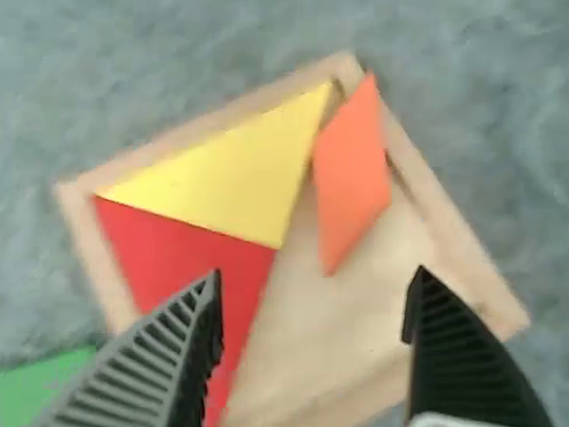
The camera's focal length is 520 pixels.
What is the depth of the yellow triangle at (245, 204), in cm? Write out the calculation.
True size ~ 4.5 cm
Edges: (214, 136), (264, 244)
Apparent size = sqrt((264 - 214)**2 + (244 - 136)**2) = 119 px
Distance from the camera = focal length * true size / apparent size = 520 * 4.5 / 119 = 19.7 cm
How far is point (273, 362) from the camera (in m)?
0.18
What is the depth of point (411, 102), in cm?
20.2
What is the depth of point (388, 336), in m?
0.18
